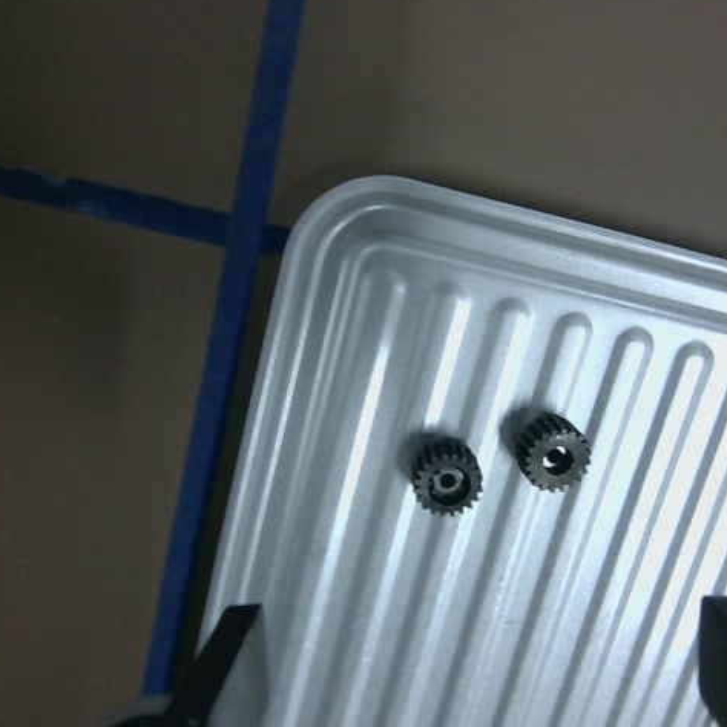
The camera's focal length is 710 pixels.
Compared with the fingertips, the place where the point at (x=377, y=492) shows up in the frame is higher.
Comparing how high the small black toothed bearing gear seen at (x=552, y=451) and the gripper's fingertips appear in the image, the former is higher.
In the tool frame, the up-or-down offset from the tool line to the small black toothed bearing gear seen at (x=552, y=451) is 20 mm up.
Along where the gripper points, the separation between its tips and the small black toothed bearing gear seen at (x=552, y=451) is 74 mm.
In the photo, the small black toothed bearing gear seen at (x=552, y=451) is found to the right of the gripper.
